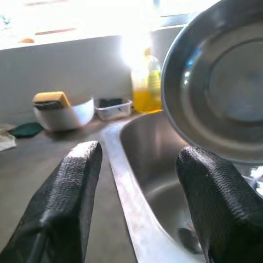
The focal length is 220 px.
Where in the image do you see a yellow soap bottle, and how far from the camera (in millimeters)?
(147, 84), 550 millimeters

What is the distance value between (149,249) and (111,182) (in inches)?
4.58

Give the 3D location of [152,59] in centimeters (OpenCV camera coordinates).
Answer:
(5.2, -17.8, 55.2)

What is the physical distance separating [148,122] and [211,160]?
0.478 m

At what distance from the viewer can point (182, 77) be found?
10.40 inches

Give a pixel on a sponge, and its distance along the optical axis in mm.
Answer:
(53, 97), 459 mm

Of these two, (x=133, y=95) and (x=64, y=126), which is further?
(x=133, y=95)

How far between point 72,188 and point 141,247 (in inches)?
5.63

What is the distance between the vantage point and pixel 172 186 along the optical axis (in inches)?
21.03

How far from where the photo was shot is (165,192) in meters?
0.525

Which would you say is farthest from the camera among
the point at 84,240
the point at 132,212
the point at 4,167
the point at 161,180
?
the point at 161,180

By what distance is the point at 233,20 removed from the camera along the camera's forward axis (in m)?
0.239

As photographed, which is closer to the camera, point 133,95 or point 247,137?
point 247,137

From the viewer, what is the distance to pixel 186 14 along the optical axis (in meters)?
0.663

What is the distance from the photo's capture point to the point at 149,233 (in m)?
0.193

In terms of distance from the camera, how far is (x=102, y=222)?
21.6 centimetres

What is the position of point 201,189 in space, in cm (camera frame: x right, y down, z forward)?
(2.4, 2.0, 7.8)

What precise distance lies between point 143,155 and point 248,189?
469mm

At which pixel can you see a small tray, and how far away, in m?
(114,107), 0.532 m

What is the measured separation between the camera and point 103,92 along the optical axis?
604mm
